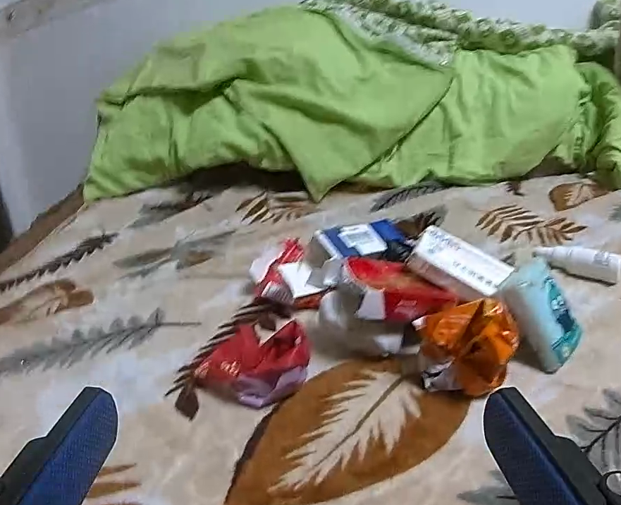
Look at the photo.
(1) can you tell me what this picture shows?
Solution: a pile of crumpled wrappers, small boxes and a teal and white packet sits on a leaf-print bed cover, with a white bottle or tube off to the right, a green cloth behind and two dark gripper fingers at the bottom.
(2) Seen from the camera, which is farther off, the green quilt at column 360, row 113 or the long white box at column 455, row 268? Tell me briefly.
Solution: That would be the green quilt.
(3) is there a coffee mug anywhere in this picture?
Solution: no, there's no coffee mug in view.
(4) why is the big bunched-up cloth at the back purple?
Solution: it isn't purple, the bunched-up cloth at the back is bright green.
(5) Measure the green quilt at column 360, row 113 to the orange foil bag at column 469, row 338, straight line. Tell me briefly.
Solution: Looks like 48.4 centimeters.
